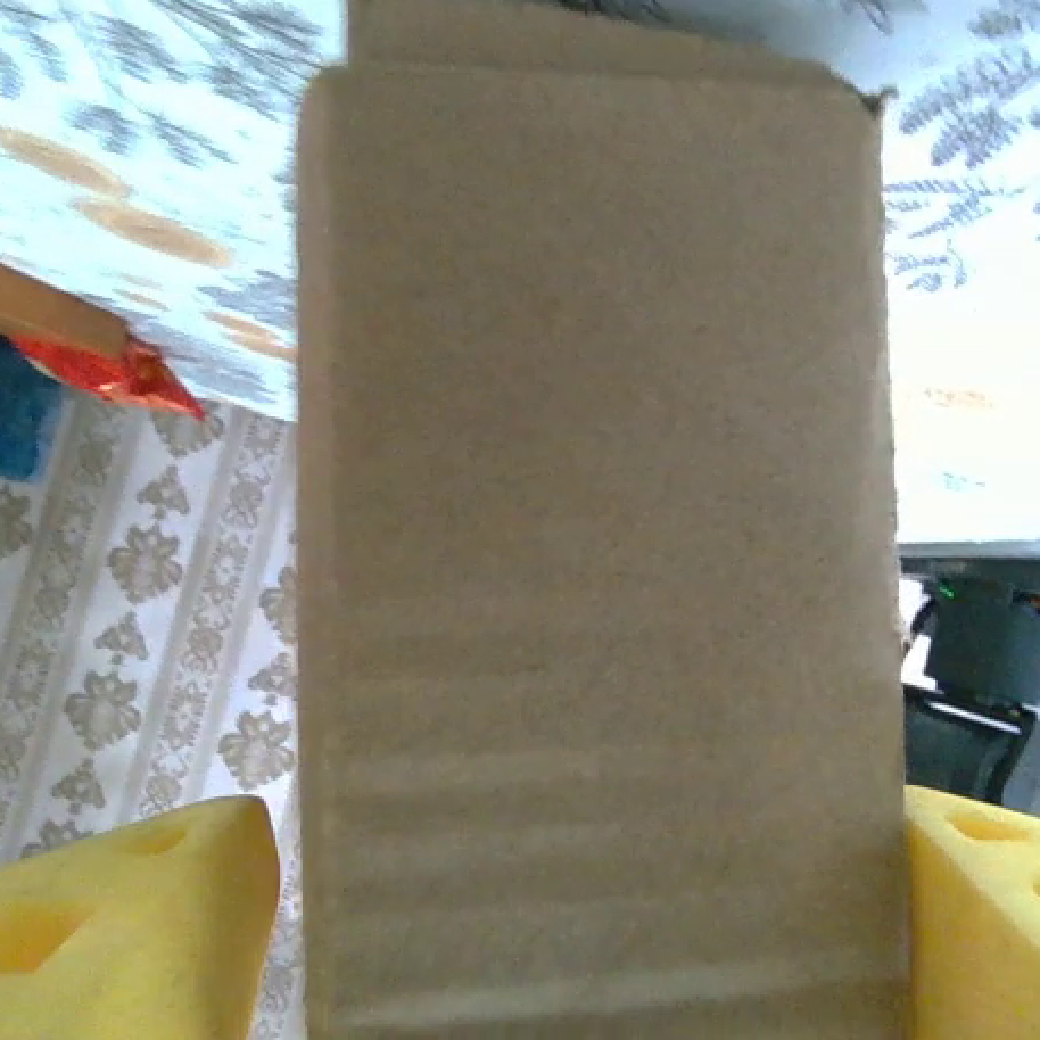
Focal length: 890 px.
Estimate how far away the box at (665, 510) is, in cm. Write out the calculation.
Real size ≈ 5.2 cm
Edges: (300, 512), (896, 509)
Apparent size = sqrt((896 - 300)^2 + (512 - 509)^2) = 596 px
Distance = focal length * real size / apparent size = 890 * 5.2 / 596 = 7.8 cm
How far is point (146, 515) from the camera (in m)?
0.80
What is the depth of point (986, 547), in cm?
41.1
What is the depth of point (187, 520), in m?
0.80
